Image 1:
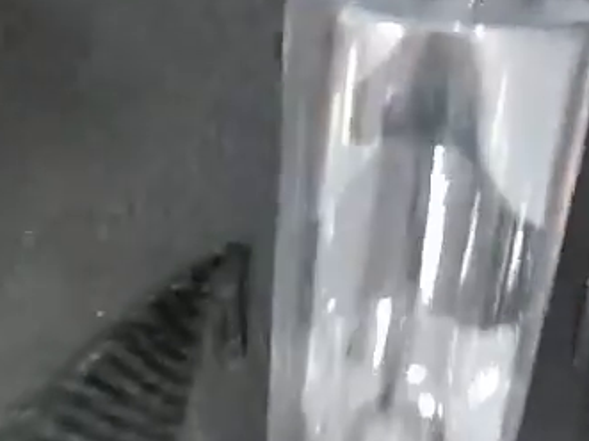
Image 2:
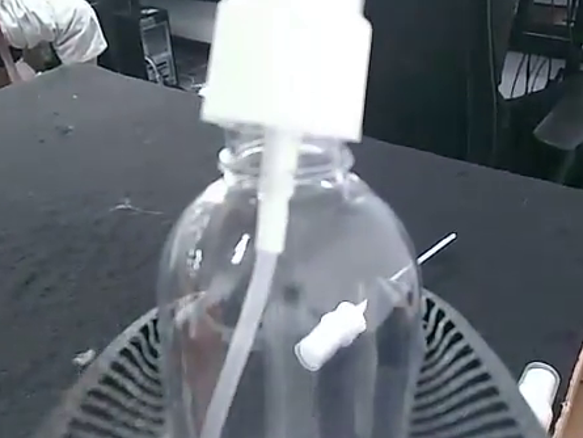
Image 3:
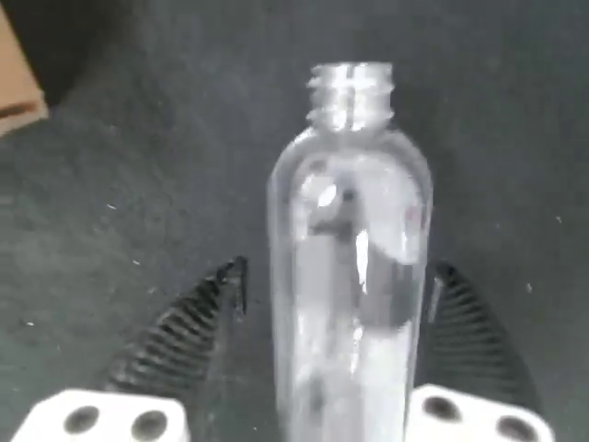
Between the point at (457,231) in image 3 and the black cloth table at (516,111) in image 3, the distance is 4.0 cm.
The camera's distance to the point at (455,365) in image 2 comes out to 12.4 cm.
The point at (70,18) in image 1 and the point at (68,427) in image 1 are 6.6 cm apart.
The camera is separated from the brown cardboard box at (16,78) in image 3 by 11.2 cm.
